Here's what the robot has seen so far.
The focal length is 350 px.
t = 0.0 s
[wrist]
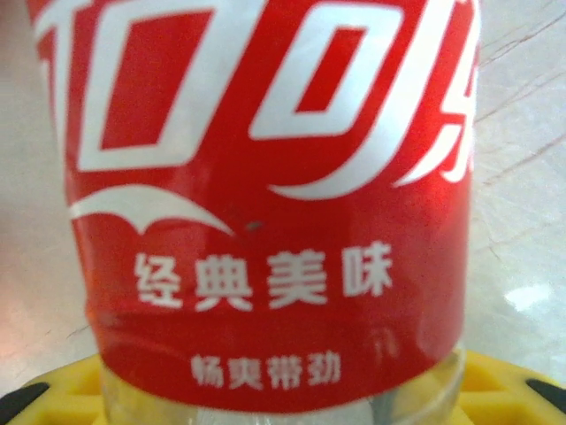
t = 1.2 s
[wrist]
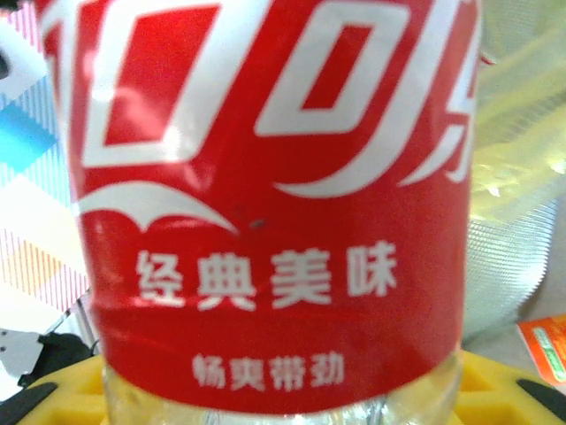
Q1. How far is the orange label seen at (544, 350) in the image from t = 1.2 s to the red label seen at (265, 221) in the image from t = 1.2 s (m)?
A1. 0.291 metres

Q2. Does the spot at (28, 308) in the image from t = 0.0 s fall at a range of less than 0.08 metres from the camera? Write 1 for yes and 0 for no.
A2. 0

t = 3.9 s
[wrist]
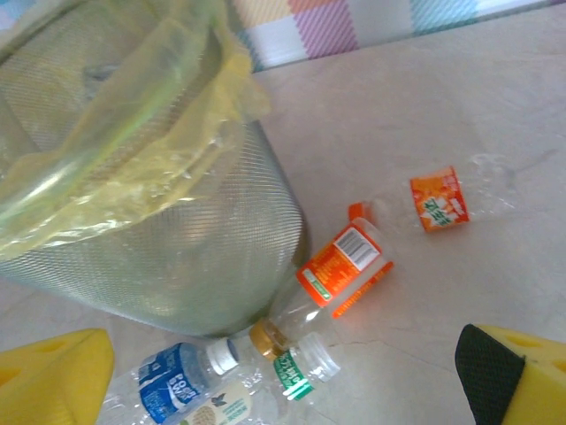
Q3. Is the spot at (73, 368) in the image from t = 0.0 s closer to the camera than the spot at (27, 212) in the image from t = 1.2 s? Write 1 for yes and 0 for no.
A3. 1

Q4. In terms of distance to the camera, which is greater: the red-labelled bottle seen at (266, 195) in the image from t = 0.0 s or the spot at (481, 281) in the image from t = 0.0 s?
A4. the spot at (481, 281) in the image from t = 0.0 s

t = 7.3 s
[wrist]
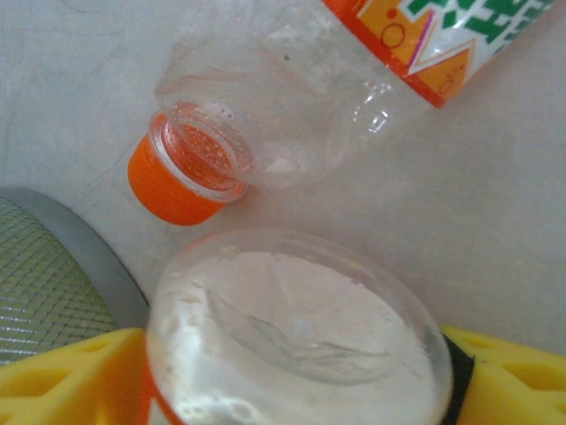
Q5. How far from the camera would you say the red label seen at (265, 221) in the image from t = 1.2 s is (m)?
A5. 0.055 metres

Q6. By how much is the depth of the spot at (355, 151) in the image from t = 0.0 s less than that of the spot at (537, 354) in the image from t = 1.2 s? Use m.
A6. 0.195 metres

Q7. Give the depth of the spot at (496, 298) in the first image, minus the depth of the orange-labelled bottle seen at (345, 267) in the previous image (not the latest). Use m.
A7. -0.218 metres

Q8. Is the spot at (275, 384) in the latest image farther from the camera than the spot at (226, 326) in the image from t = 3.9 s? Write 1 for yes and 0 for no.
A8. 0

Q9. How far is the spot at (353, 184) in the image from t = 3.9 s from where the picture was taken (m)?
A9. 0.430 metres

